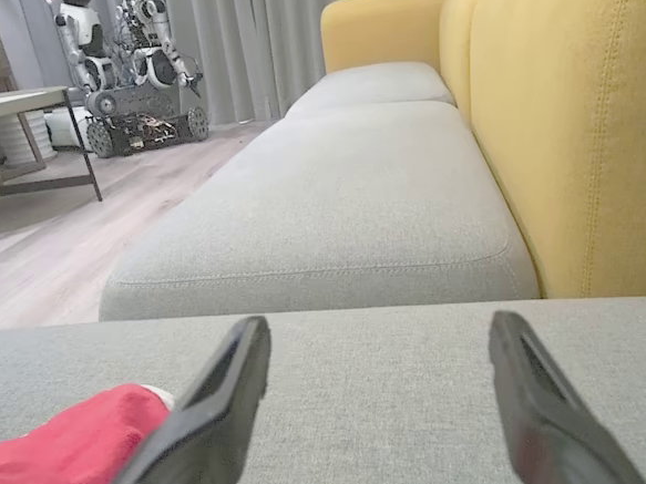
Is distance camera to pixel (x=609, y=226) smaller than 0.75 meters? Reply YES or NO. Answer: YES
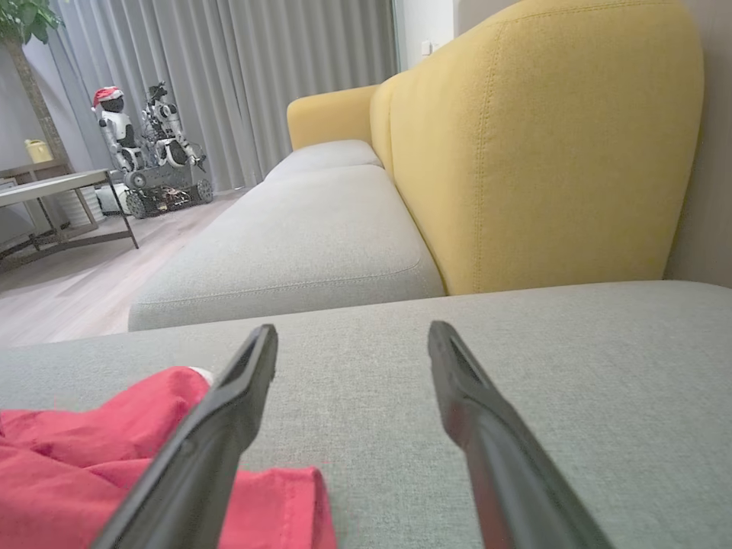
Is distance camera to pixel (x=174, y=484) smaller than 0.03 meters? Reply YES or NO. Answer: NO
